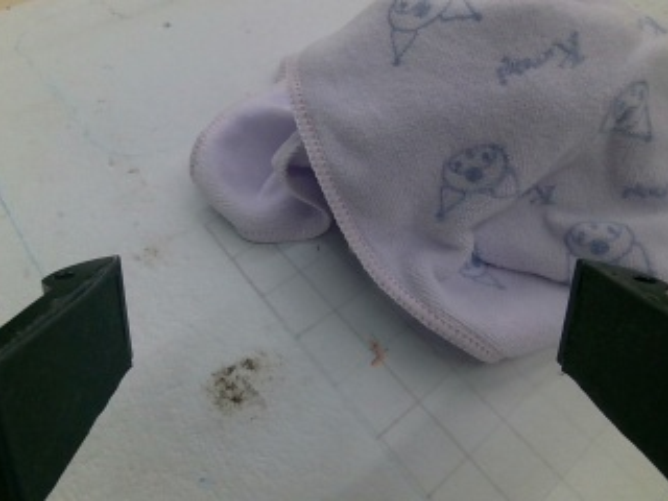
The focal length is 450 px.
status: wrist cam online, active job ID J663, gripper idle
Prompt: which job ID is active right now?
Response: The active job ID is J663.

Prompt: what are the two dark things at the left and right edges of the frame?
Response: They look like the gripper's own fingers.

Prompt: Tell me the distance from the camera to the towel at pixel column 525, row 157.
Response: 6.1 inches

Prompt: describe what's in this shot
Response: A crumpled pale purple cloth with blue cartoon animal prints lies on a marked, stained white surface with a faint grid, between two dark gripper fingers.

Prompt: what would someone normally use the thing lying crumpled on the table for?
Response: It's normally used for wiping or drying things.

